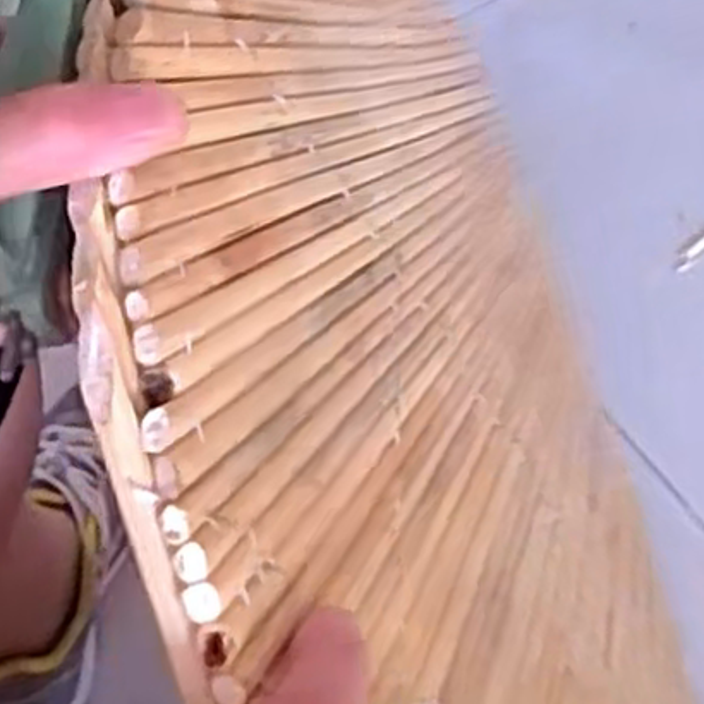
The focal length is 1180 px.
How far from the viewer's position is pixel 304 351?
31.0cm

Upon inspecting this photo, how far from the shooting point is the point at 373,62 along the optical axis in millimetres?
450

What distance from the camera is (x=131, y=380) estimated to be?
0.239 meters

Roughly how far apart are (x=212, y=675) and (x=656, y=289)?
69.1 centimetres

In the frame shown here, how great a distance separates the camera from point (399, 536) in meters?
0.328

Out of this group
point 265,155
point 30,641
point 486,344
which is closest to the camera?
point 265,155

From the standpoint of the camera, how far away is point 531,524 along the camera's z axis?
46.0 cm

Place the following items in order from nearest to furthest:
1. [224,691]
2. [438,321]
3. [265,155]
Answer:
1. [224,691]
2. [265,155]
3. [438,321]

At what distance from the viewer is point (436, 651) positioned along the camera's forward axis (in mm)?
324

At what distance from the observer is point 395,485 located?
0.340 meters

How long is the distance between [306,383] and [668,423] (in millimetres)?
557

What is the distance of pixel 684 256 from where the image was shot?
0.877 meters

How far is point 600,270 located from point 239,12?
22.70 inches

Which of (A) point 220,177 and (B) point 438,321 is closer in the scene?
(A) point 220,177

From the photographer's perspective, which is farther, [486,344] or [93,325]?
[486,344]

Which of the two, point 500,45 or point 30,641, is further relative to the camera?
point 500,45

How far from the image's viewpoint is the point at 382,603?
30.0 cm

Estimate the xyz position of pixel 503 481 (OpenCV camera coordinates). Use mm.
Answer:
(55, 46, 445)

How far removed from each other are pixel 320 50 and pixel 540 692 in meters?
0.220

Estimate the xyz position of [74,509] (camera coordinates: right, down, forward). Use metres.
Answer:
(-0.159, 0.088, 0.685)

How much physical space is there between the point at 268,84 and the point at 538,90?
636 millimetres

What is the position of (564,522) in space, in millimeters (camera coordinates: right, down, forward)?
(88, 69, 511)

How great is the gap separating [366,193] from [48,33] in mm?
150
